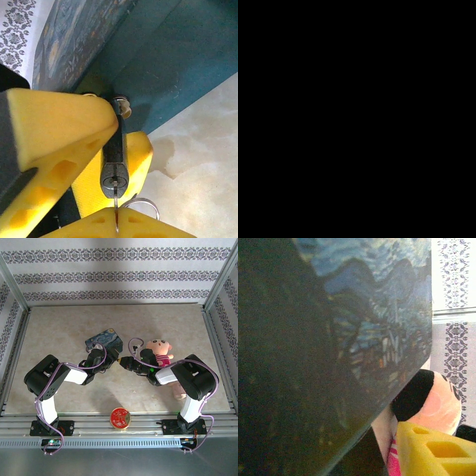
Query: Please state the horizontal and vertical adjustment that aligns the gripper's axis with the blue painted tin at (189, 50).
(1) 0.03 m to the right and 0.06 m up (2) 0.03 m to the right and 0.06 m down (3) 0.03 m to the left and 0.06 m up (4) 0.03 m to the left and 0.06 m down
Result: 1
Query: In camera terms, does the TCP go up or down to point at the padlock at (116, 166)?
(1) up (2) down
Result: 1
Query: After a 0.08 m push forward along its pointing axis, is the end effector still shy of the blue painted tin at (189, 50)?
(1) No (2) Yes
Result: 1
